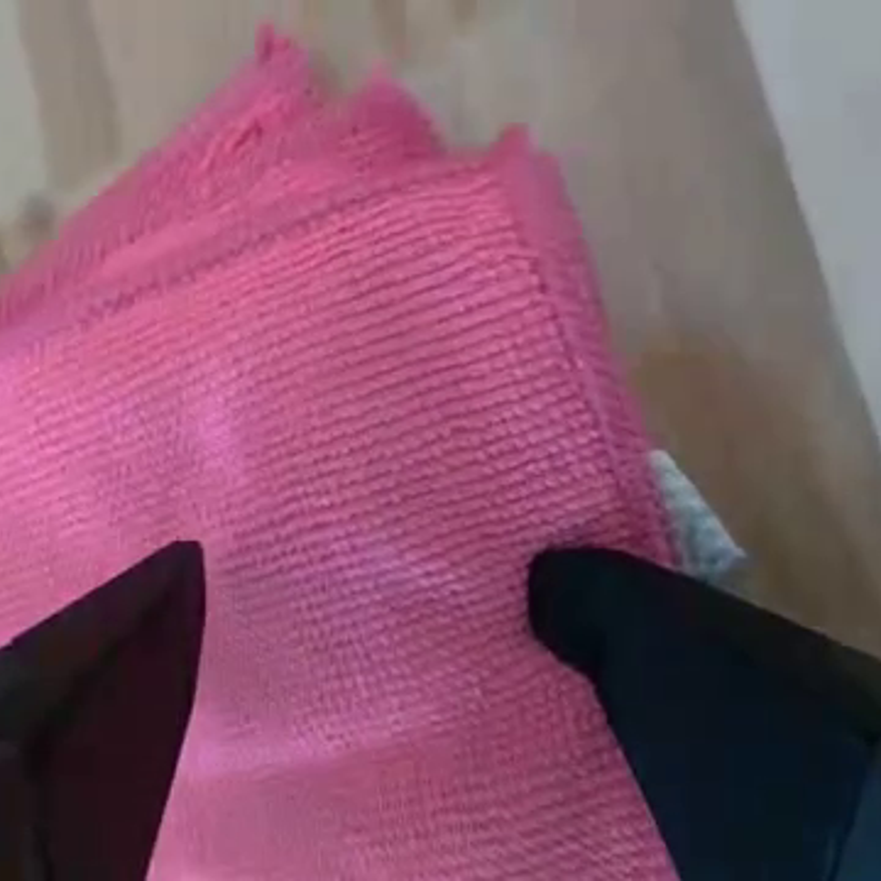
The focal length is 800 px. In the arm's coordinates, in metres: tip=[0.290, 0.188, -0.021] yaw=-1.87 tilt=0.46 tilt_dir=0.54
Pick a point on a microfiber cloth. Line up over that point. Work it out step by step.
Microfiber cloth: pixel (287, 466)
Going straight down, the gripper lands at: (404, 573)
Gap right in the image ≈ -0.012 m
Gap up in the image ≈ 0.015 m
Image right, in the arm's axes = (cos(yaw), sin(yaw)) = (cos(-1.87), sin(-1.87)) = (-0.295, -0.956)
Image up, in the arm's axes = (-sin(yaw), cos(yaw)) = (0.956, -0.295)
Move = gap right × image right + gap up × image up = -0.012 × (-0.295, -0.956) + 0.015 × (0.956, -0.295) = (0.018, 0.007) m
Target = tip + move = (0.290, 0.188) + (0.018, 0.007) = (0.308, 0.195) m
Distance to move = √(0.018² + 0.007²) = 0.019 m
Lined up to begin with (within 0.02 m)? 0.019 < 0.02, so yes
